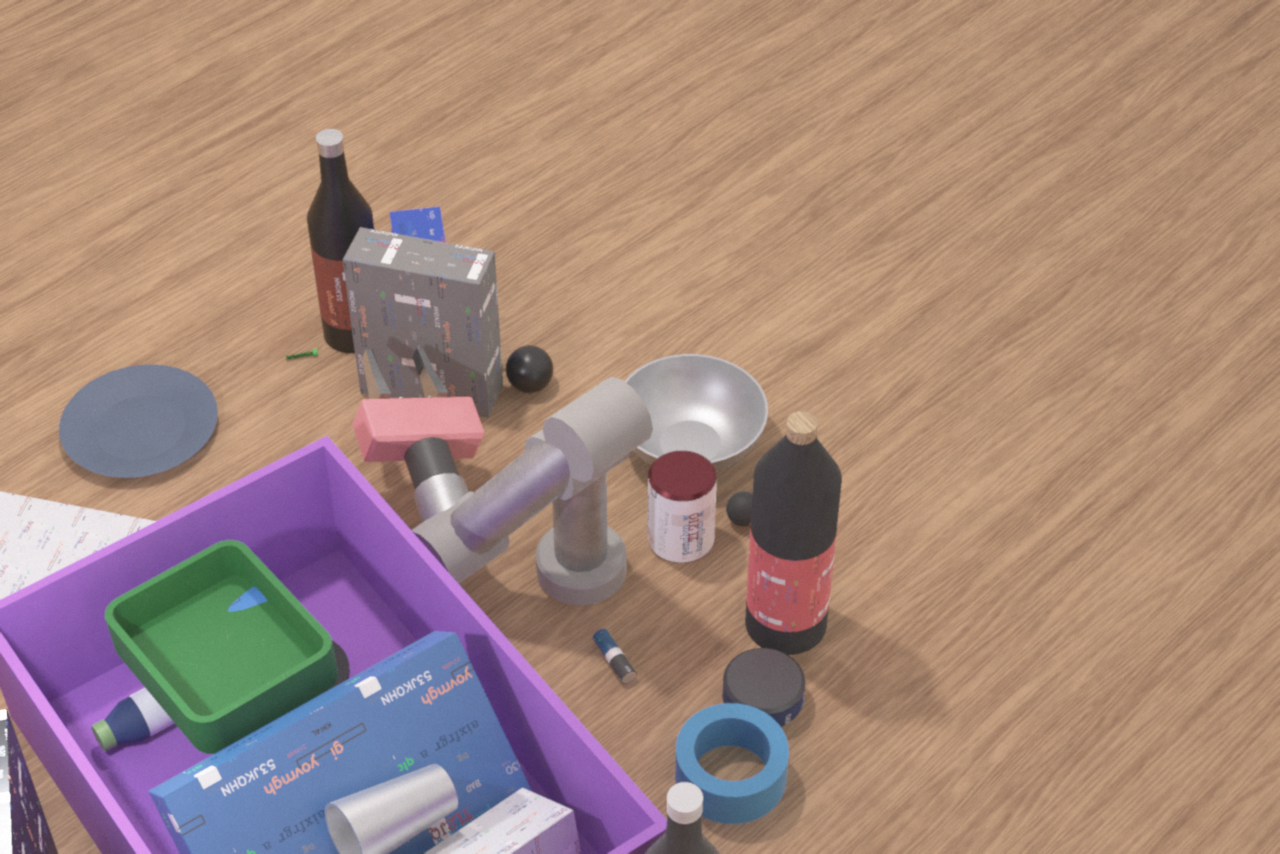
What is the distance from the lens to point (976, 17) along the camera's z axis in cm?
306.7

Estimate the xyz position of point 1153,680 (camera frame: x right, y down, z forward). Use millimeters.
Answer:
(539, 266, 2257)

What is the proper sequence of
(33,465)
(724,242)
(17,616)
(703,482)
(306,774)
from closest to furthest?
1. (306,774)
2. (17,616)
3. (703,482)
4. (33,465)
5. (724,242)

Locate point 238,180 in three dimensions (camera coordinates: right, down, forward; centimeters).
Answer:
(-52.6, -32.3, 281.6)

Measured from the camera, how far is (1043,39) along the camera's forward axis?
3.03 m

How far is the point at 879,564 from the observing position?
2366 millimetres

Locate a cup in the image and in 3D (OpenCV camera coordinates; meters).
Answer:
[390, 811], at (-0.228, 0.351, 1.965)

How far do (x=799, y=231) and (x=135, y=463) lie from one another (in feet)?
2.89

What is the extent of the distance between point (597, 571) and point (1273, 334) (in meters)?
0.91

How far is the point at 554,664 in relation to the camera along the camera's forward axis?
89.38 inches

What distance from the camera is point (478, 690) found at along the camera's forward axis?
6.796 ft

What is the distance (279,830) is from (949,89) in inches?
58.59

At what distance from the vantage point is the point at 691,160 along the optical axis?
2846mm

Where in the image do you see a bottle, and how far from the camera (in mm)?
(335, 237), 2458 mm

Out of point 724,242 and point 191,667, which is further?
point 724,242

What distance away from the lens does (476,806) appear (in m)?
2.06

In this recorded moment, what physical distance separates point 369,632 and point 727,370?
20.66 inches

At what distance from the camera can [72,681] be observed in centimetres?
223.4

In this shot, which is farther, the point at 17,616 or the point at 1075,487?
the point at 1075,487
